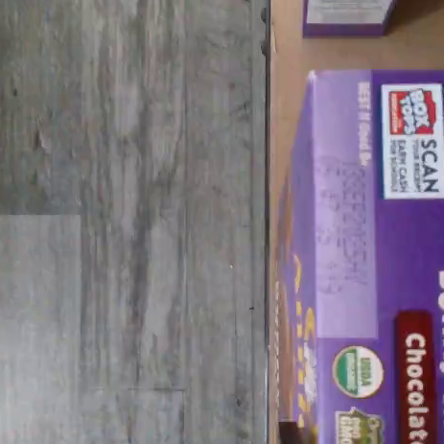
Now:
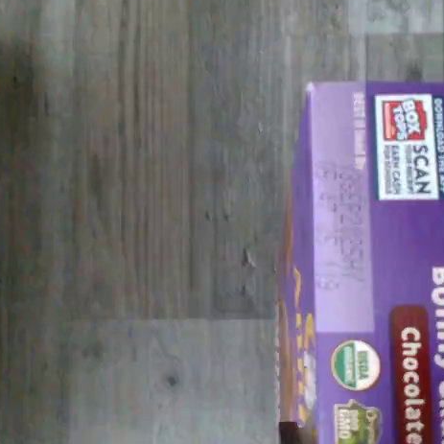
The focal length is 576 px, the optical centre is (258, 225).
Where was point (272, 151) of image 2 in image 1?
[71, 11]
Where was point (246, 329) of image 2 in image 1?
[39, 226]
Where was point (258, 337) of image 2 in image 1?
[53, 235]
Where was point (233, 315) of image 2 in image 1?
[23, 209]
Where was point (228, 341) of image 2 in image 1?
[17, 241]
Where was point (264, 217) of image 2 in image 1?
[60, 91]
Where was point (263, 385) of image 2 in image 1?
[58, 293]
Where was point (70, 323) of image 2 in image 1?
out of view
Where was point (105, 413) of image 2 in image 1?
out of view
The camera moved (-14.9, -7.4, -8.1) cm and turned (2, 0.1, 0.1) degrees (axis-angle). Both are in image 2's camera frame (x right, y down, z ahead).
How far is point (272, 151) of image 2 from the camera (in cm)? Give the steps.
Same point in image 1: (71, 11)
Lens distortion: small
Corrected for the turn = (71, 11) rotated by (-2, -0.1, -0.1) degrees = (72, 34)
Shift in x = 72 - 272 = -200 px
Pixels from centre = 72 - 258 = -186 px
Depth = (focal length * move right - pixels from centre * move ahead) / shift = (576 * (-14.9) - (-186) * (-8.1)) / (-200) = (-8582.4 - 1506.6) / (-200) = -10089 / (-200) = 50.4 cm
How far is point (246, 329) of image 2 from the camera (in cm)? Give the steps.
Same point in image 1: (39, 226)
Lens distortion: small
Corrected for the turn = (39, 226) rotated by (-2, -0.1, -0.1) degrees = (38, 247)
Shift in x = 38 - 246 = -208 px
Pixels from centre = 38 - 258 = -220 px
Depth = (focal length * move right - pixels from centre * move ahead) / shift = (576 * (-14.9) - (-220) * (-8.1)) / (-208) = (-8582.4 - 1782) / (-208) = -10364.4 / (-208) = 49.8 cm
